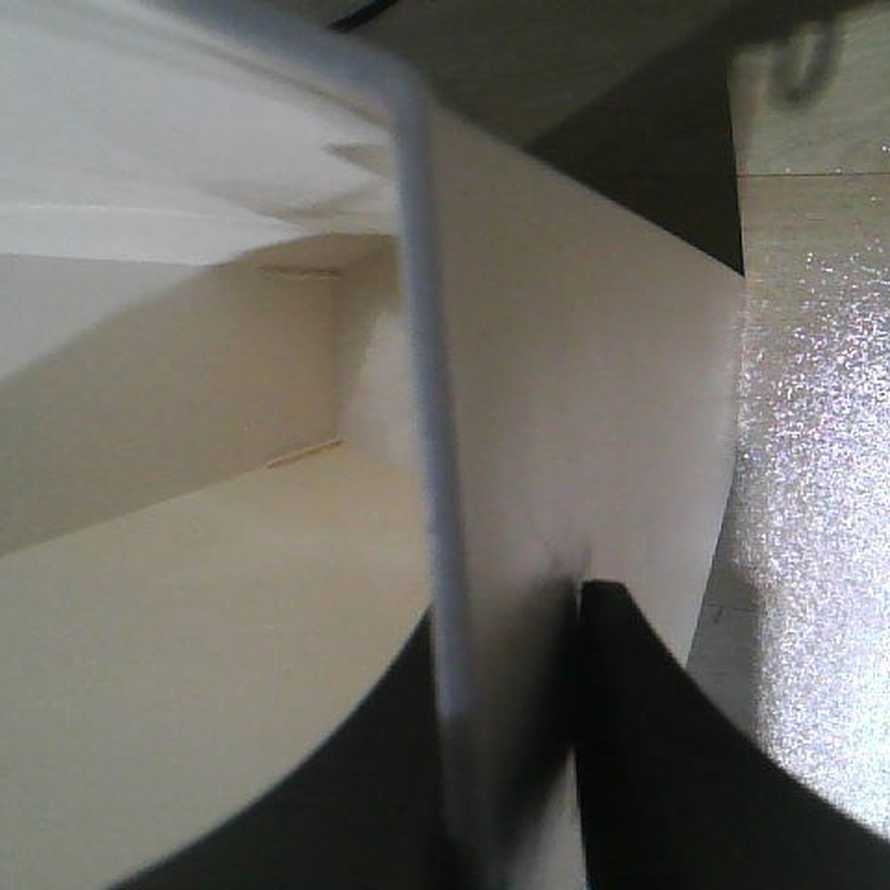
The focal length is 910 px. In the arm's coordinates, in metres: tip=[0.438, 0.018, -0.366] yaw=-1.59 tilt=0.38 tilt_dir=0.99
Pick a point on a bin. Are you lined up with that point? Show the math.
Bin: at (564, 371)
Spot straight below the gripper: (605, 551)
Offset right in the image: about 0.003 m
Offset up in the image: about 0.036 m
Image right, in the arm's axes = (cos(yaw), sin(yaw)) = (cos(-1.59), sin(-1.59)) = (-0.019, -1.000)
Image up, in the arm's axes = (-sin(yaw), cos(yaw)) = (1.000, -0.019)
Move = offset right * image right + offset up * image up = 0.003 * (-0.019, -1.000) + 0.036 * (1.000, -0.019) = (0.036, -0.004) m
New position = tip + move = (0.438, 0.018) + (0.036, -0.004) = (0.474, 0.014) m
Length of the move = sqrt(0.036^2 + (-0.004)^2) = 0.036 m
Lined up (within 0.02 m)? 0.036 >= 0.02, so no
